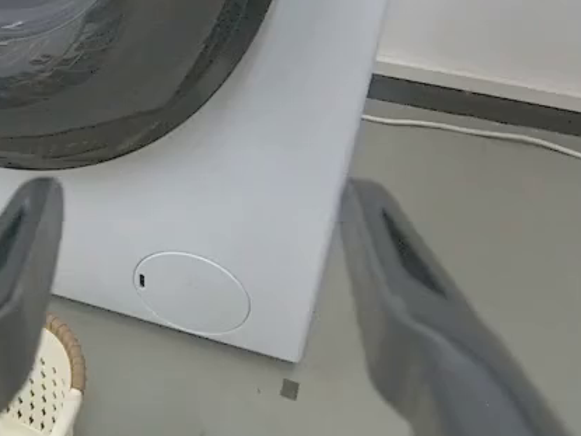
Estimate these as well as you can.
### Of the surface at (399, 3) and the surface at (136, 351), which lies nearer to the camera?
the surface at (136, 351)

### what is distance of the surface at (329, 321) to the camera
761 millimeters

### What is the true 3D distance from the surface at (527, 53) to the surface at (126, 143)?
700 millimeters

